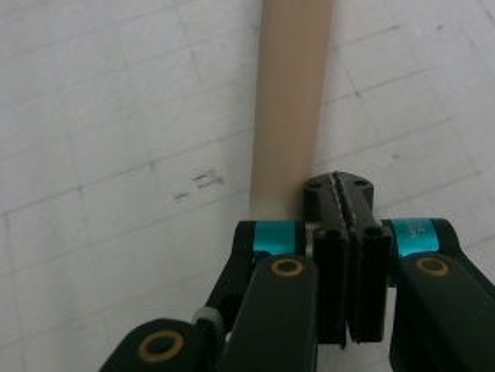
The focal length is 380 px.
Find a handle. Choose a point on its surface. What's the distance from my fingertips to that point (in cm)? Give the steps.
Where the fingertips would meet: pixel (324, 214), depth ≈ 11.2 cm
Handle: pixel (292, 79), depth ≈ 12.1 cm
Ahead = object depth − fingertip depth = 12.1 − 11.2 = 0.9 cm
Right of the fingertips ≈ -1.0 cm
Down from the fingertips ≈ -4.2 cm
Total distance = √(ahead² + right² + down²) = √(0.9² + (-1.0)² + (-4.2)²) = 4.4 cm
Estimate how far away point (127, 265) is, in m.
0.112
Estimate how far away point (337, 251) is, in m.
0.073
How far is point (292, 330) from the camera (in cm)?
5.3
